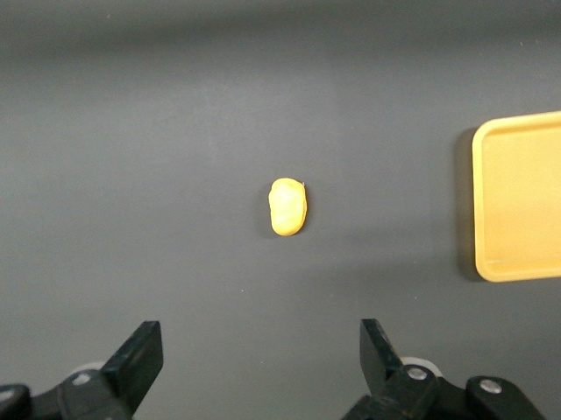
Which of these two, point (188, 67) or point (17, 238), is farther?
point (17, 238)

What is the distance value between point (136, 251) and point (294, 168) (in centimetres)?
32.2

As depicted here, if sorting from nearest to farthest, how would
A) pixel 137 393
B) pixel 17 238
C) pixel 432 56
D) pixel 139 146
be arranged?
pixel 137 393 < pixel 432 56 < pixel 139 146 < pixel 17 238

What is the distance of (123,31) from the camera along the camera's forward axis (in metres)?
0.551

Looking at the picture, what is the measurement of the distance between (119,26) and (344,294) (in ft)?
1.934

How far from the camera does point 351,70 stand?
0.545 meters

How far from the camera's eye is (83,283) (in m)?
0.625

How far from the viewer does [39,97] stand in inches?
22.61

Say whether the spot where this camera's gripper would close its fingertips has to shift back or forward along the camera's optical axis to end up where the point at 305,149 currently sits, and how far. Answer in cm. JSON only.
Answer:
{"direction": "forward", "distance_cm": 40.4}

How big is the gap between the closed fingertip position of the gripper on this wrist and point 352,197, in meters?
0.442

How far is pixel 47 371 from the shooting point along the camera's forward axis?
0.659 m

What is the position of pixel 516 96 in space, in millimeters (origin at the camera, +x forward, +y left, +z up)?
(539, -374, 188)

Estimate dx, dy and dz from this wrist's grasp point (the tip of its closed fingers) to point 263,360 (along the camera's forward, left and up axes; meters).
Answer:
(0.469, 0.027, -0.212)

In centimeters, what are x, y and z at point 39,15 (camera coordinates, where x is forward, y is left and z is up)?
(55.4, 39.9, 32.6)

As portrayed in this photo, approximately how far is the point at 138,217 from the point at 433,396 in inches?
23.13

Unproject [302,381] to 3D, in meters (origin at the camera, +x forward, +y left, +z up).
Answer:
(0.636, -0.037, -0.317)

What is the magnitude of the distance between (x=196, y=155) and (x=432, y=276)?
460mm

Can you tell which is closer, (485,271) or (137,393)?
(137,393)

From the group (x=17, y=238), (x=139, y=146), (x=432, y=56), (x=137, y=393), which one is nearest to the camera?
(x=137, y=393)

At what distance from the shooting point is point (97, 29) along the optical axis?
21.76 inches

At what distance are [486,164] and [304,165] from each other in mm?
298

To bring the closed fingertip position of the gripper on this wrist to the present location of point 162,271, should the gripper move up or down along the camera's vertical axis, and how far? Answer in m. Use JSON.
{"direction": "down", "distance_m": 0.043}

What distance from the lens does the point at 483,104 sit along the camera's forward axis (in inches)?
21.37

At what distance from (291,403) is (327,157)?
0.467m

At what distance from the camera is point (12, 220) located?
61.2 cm

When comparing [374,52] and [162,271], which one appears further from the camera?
[162,271]

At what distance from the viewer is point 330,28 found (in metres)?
0.536
